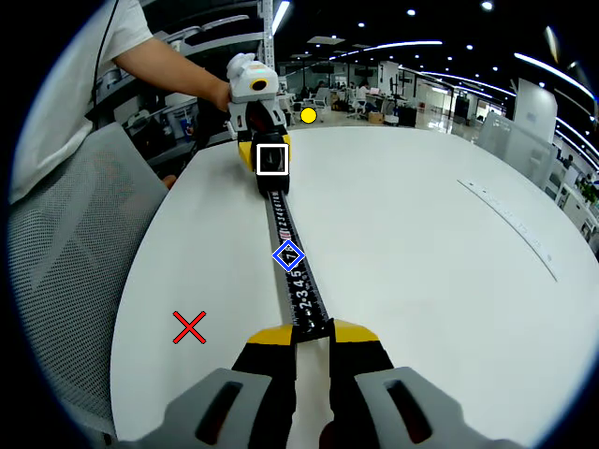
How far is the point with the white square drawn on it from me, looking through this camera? 24.4 cm
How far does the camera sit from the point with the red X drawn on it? 13.3 cm
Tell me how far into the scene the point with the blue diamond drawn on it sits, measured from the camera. 17.3 cm
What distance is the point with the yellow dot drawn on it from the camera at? 424.5 cm
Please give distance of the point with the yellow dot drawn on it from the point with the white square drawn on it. 483.1 cm
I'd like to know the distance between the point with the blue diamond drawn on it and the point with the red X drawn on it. 11.0 cm
